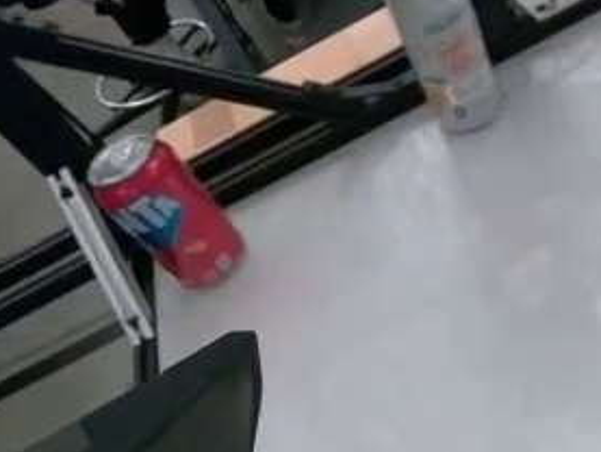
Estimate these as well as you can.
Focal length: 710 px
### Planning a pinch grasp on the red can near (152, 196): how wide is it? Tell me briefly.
A gripper closing on the red can near (152, 196) needs an opening of about 6 cm.

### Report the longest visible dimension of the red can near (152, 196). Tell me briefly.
The object referred to as the red can near (152, 196) is roughly 13 cm long.

